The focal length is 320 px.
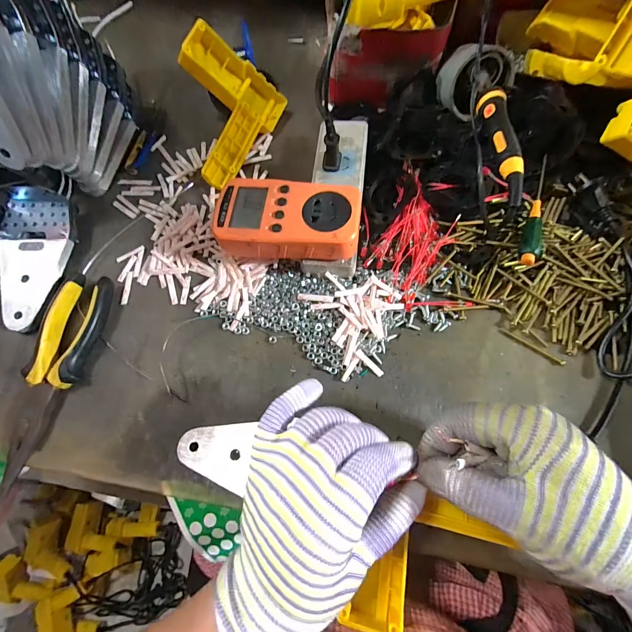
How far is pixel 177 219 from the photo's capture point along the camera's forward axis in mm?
345

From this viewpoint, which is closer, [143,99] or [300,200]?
[300,200]

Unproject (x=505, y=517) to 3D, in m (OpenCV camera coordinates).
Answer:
(0.097, 0.104, 0.166)

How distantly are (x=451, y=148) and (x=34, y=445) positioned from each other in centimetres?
48.2

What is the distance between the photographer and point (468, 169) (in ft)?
1.07

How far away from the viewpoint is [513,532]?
0.16 m

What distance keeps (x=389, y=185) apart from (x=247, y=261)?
6.53 inches

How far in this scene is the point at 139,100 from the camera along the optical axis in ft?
1.30

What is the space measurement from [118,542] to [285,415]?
0.94 m

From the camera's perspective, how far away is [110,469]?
26.5 cm

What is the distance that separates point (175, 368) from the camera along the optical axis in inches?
11.60

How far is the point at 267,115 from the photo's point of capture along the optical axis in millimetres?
388

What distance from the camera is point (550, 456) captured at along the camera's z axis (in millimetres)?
164

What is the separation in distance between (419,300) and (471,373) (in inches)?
3.23

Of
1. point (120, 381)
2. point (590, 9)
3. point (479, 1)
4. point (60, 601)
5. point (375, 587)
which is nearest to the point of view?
point (375, 587)

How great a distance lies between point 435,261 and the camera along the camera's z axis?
1.068 feet

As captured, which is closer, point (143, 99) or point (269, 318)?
point (269, 318)

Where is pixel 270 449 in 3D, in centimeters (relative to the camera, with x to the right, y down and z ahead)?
(-2.7, 8.0, 19.2)

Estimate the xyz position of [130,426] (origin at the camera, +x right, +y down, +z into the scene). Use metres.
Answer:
(-0.161, 0.095, 0.277)

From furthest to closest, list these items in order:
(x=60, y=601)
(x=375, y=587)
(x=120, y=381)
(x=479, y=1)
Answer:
(x=60, y=601)
(x=479, y=1)
(x=120, y=381)
(x=375, y=587)

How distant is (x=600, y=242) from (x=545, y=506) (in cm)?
28.0

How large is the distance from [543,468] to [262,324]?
0.764 feet
